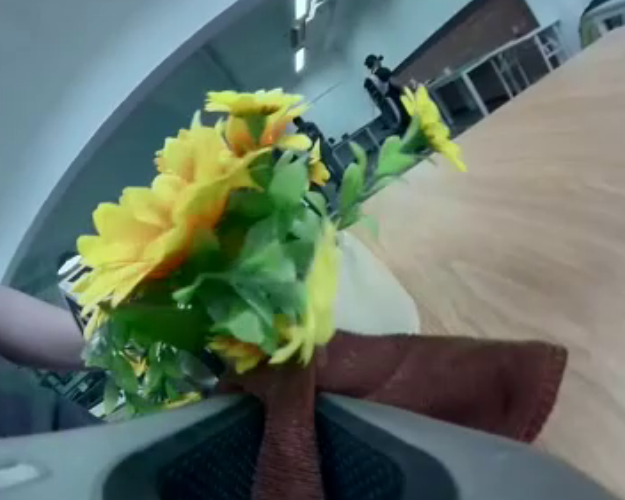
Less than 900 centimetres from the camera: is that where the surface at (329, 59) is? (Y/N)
Y.
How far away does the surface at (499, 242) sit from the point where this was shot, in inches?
I'd estimate 8 inches.
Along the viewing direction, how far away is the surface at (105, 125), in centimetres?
Estimated at 173 centimetres.
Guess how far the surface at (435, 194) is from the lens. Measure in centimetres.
It's roughly 34 centimetres from the lens.
